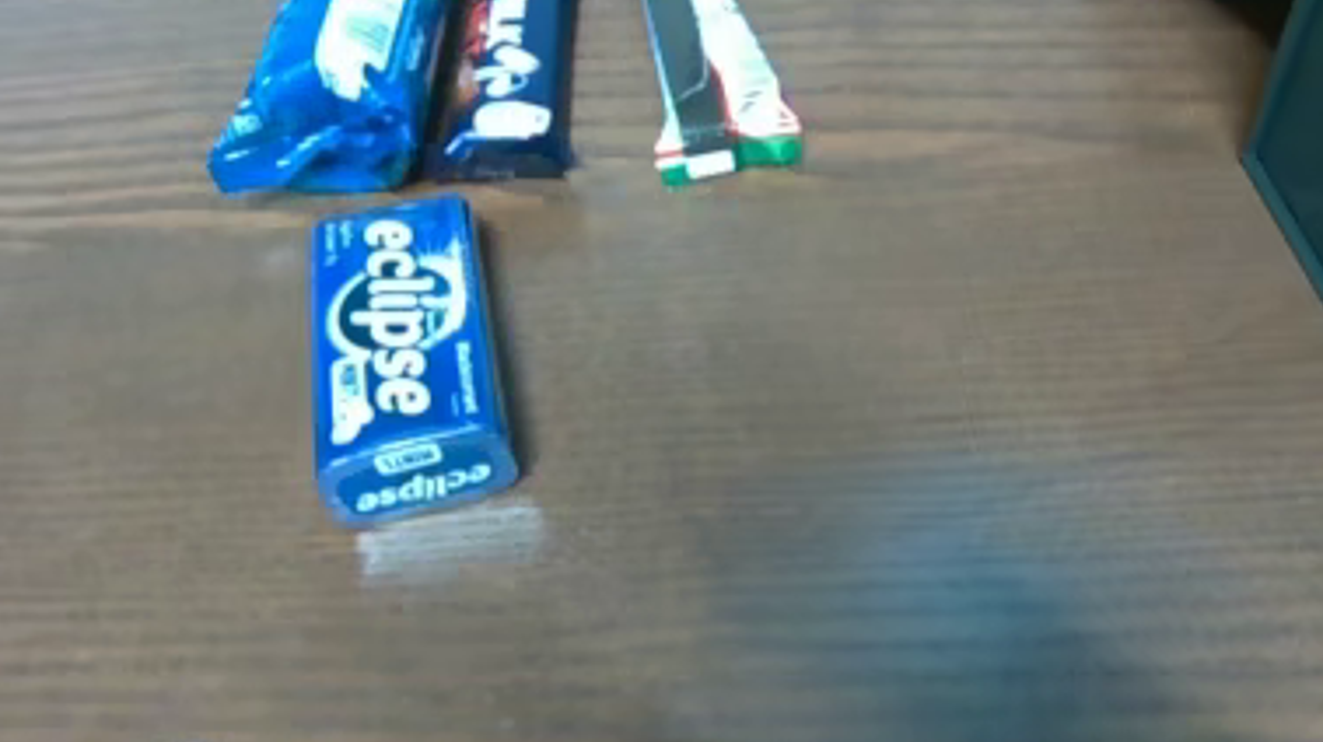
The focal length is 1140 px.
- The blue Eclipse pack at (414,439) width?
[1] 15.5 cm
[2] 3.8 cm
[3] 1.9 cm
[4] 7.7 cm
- [2]
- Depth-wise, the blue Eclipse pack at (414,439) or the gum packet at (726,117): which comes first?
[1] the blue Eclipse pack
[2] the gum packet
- [1]
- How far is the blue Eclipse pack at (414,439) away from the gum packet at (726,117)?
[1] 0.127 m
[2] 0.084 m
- [1]
